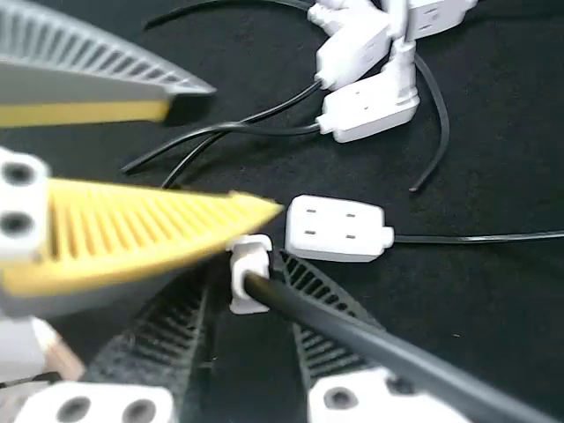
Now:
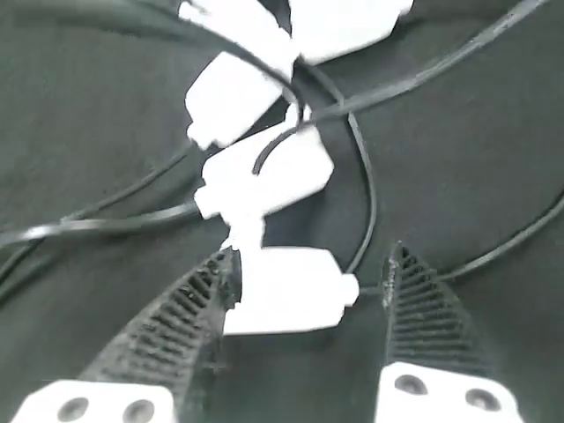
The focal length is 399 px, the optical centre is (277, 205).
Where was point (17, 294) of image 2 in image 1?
[189, 180]
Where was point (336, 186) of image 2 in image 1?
[416, 122]
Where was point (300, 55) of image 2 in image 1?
[390, 37]
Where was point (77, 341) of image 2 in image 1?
hidden
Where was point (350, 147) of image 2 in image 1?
[426, 98]
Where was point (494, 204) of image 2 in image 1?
[540, 138]
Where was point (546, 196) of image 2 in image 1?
out of view
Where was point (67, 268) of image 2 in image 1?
[224, 166]
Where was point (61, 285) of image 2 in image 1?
[220, 176]
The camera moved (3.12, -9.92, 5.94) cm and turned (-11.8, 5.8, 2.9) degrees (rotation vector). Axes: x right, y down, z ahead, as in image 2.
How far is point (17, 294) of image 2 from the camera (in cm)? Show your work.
In image 1: (189, 180)
Lens distortion: small
Without the rotation = (189, 180) rotated by (11.8, -5.8, -2.9) degrees = (138, 99)
Shift in y = 99 − 294 = -195 px
Pixels from centre = 99 − 205 = -106 px
Depth = (focal length × move down − pixels from centre × move ahead) / shift = (399 × (-9.92) − (-106) × 5.94) / (-195) = (-3958.08 − (-629.64)) / (-195) = -3328.44 / (-195) = 17.1 cm
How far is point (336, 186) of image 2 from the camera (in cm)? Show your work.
In image 1: (416, 122)
Lens distortion: small
Without the rotation = (416, 122) rotated by (11.8, -5.8, -2.9) degrees = (373, 29)
Shift in y = 29 − 186 = -157 px
Pixels from centre = 29 − 205 = -176 px
Depth = (focal length × move down − pixels from centre × move ahead) / shift = (399 × (-9.92) − (-176) × 5.94) / (-157) = (-3958.08 − (-1045.44)) / (-157) = -2912.64 / (-157) = 18.6 cm
